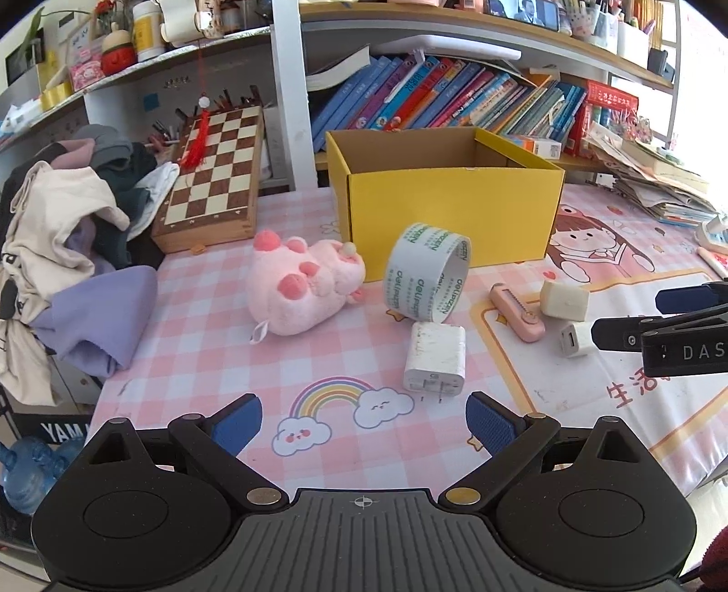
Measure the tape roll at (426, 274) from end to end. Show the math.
Physical size ≈ 7.7 cm
Edge pixels: (411, 318), (441, 228)
Size in pixels = √((441 − 411)² + (318 − 228)²) = 95 px
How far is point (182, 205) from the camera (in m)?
0.407
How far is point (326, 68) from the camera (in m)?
0.462
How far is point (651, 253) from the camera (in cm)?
39.8
